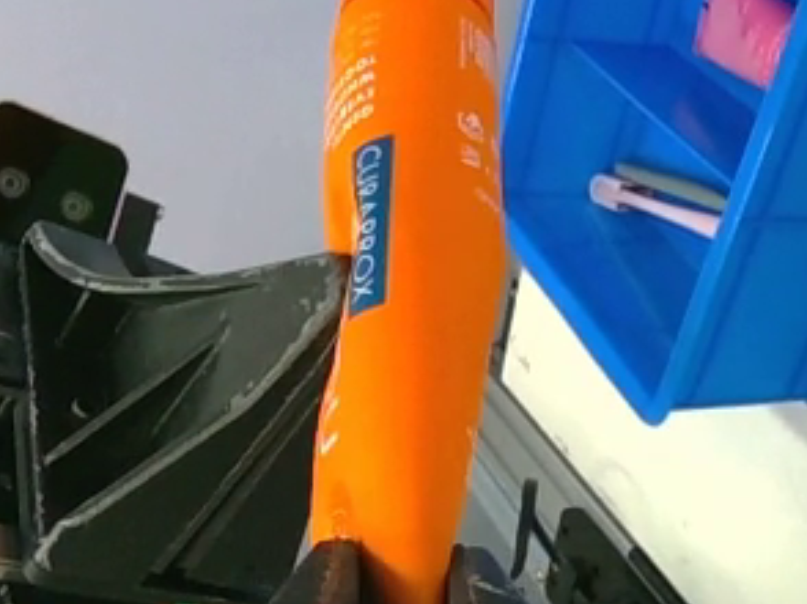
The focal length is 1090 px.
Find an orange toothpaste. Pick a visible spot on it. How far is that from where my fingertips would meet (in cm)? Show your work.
Where the fingertips would meet: pixel (401, 563), depth ≈ 14.9 cm
Orange toothpaste: pixel (413, 116), depth ≈ 17.0 cm
Forward = object depth - fingertip depth = 17.0 - 14.9 = 2.1 cm
Right of the fingertips ≈ 0.1 cm
Down from the fingertips ≈ -6.8 cm
Total distance = √(forward² + right² + down²) = √(2.1² + 0.1² + (-6.8)²) = 7.1 cm
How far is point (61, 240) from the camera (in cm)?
25.7
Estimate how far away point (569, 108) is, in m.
0.539
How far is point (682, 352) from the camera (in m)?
0.408
